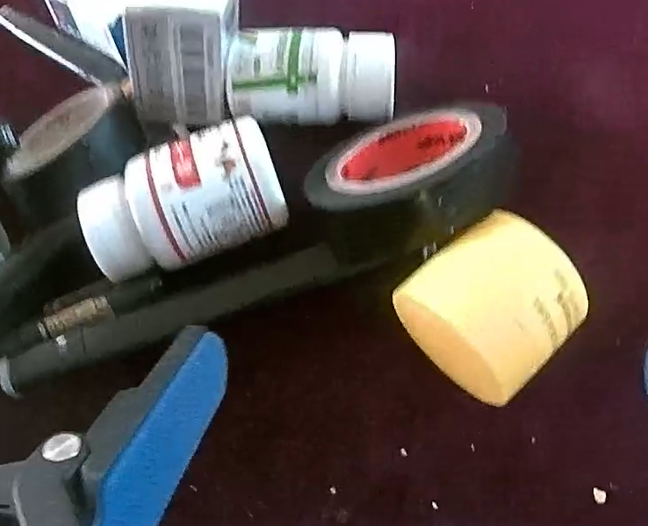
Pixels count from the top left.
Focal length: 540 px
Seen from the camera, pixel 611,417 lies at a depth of 13.2 cm.
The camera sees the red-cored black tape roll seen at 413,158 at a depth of 14.3 cm.
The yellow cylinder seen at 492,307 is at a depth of 11.7 cm.
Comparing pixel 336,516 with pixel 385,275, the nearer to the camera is pixel 336,516.
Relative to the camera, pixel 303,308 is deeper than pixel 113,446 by 8.3 cm.
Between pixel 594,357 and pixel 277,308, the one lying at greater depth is pixel 277,308.
